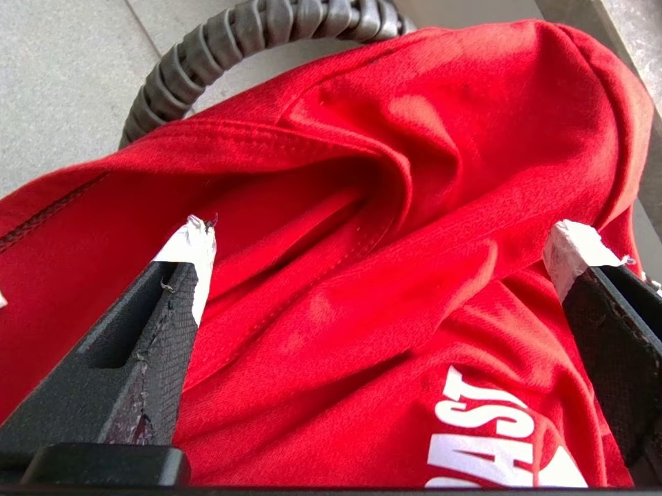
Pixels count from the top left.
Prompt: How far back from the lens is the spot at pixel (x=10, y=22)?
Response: Around 0.451 meters.

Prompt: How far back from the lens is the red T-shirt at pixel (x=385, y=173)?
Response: Around 0.124 meters.

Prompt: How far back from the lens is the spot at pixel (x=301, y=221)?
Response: Around 0.121 meters.

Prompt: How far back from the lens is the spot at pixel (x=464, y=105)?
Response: Around 0.140 meters.

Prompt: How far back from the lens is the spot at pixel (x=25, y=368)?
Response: Around 0.118 meters.

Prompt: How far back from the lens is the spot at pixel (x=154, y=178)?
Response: Around 0.119 meters.

